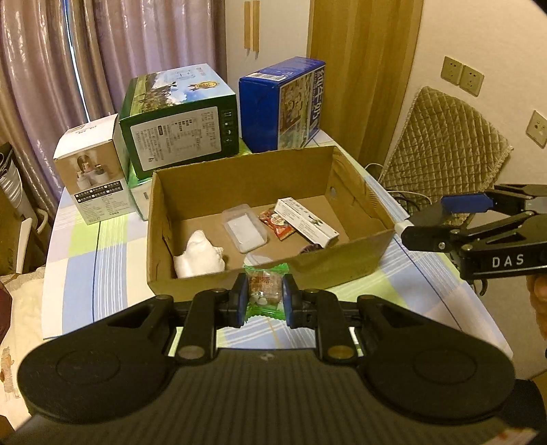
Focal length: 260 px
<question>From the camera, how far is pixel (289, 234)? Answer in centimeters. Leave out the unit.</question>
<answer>47.7</answer>
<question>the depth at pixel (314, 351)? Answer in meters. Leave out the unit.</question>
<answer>0.063</answer>
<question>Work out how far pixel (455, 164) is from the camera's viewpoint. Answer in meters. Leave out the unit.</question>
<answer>0.710</answer>
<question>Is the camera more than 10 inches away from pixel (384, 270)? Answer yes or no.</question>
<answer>yes</answer>
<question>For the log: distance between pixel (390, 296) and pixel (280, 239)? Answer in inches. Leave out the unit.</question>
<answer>8.9</answer>
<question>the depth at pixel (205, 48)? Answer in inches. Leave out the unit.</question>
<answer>44.6</answer>
